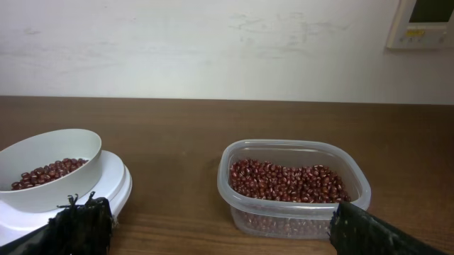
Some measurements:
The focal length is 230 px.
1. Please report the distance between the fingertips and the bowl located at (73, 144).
Roughly 31.5 cm
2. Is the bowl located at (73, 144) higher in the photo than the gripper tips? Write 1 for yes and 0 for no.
1
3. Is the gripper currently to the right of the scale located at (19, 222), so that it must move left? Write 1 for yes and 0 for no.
1
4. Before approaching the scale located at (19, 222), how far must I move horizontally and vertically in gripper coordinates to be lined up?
Left by 22.4 cm, down by 12.7 cm
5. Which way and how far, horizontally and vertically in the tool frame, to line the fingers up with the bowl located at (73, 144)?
Left by 21.7 cm, down by 8.6 cm
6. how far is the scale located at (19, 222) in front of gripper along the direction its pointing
Roughly 10.9 cm
